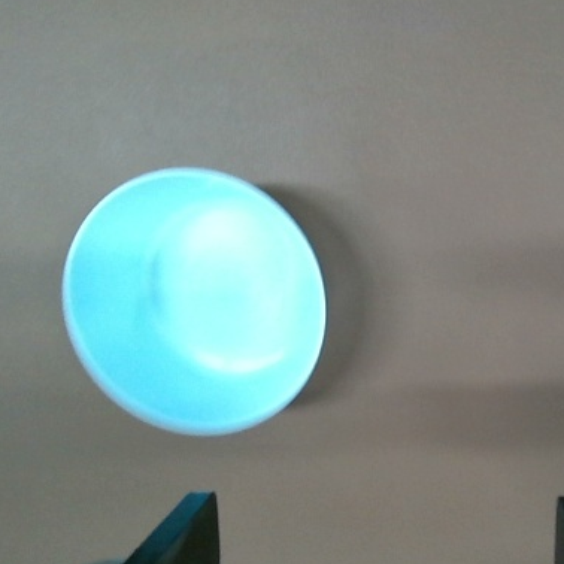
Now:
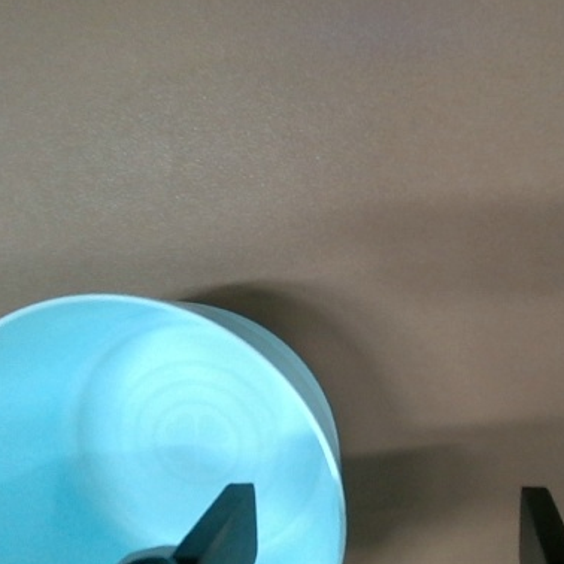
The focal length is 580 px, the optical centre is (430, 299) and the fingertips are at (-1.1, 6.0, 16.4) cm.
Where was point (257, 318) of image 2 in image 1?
[296, 216]
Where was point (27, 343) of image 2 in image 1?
[144, 202]
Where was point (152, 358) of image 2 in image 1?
[218, 226]
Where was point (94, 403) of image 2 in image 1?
[167, 253]
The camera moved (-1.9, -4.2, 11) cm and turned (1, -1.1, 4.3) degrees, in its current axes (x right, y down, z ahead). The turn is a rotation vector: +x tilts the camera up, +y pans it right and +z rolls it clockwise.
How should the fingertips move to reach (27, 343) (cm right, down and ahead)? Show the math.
In image 1: (144, 202)
Lens distortion: small
Corrected for the turn = (144, 202) rotated by (-1, 1.1, -4.3) degrees = (152, 234)
Disparity in x = 152 - 27 = 125 px
Pixels from centre = 152 - 430 = -278 px
Depth = (focal length * move right - pixels from centre * move ahead) / disparity = (580 * (-1.9) - (-278) * 11) / 125 = (-1102 - (-3058)) / 125 = 1956 / 125 = 15.6 cm
Right of the camera ~ -11.0 cm
Down from the camera ~ 1.2 cm
From the fingertips = (right, down, depth) - fingertips = (-11.0, 1.2, 15.6) - (-1.1, 6.0, 16.4) = (-9.9, -4.8, -0.8) cm
Between the fingers? no
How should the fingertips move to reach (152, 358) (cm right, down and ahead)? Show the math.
In image 1: (218, 226)
Lens distortion: small
Corrected for the turn = (218, 226) rotated by (-1, 1.1, -4.3) degrees = (226, 252)
Disparity in y = 252 - 358 = -106 px
Pixels from centre = 252 - 299 = -47 px
Depth = (focal length * move down - pixels from centre * move ahead) / disparity = (580 * (-4.2) - (-47) * 11) / (-106) = (-2436 - (-517)) / (-106) = -1919 / (-106) = 18.1 cm
Right of the camera = (x - centre x) * depth / focal length = (152 - 430) * 18.1 / 580 = -8.7 cm
Down from the camera = (y - centre y) * depth / focal length = (358 - 299) * 18.1 / 580 = 1.8 cm
From the fingertips = (right, down, depth) - fingertips = (-8.7, 1.8, 18.1) - (-1.1, 6.0, 16.4) = (-7.6, -4.2, 1.7) cm
Between the fingers? no
